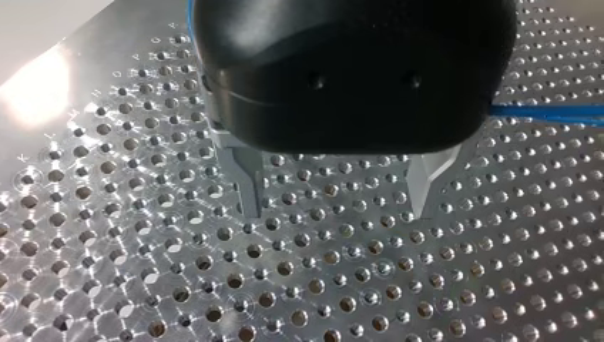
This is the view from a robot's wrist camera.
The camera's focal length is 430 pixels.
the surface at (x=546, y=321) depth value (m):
0.254
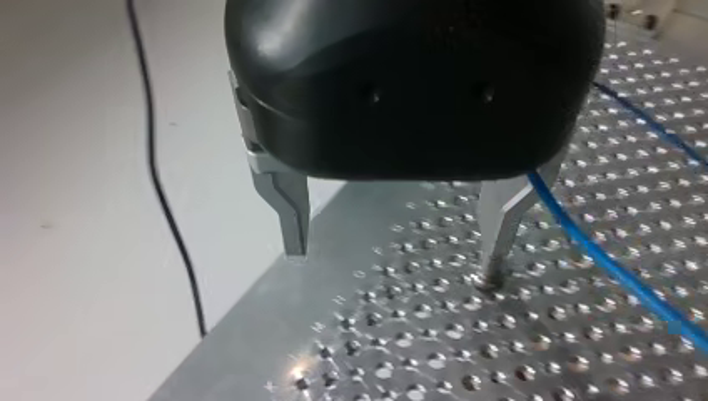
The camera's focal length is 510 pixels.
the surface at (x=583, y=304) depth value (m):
0.282
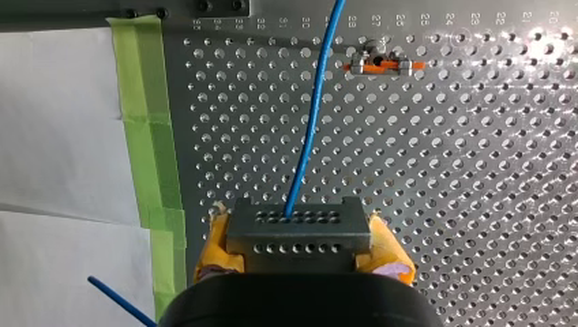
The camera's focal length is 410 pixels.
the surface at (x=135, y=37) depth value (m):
0.386
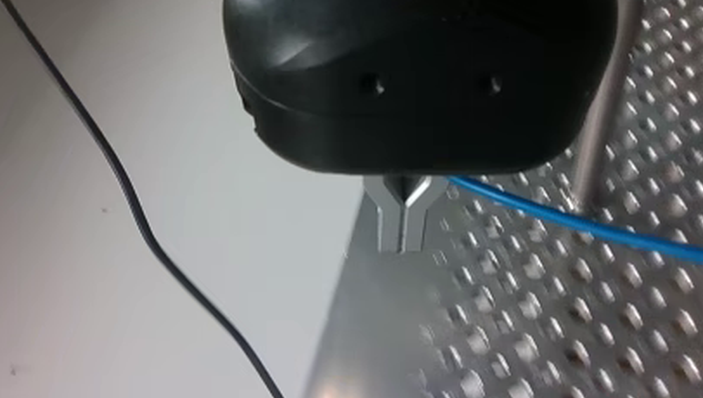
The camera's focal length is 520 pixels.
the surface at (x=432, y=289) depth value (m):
0.248
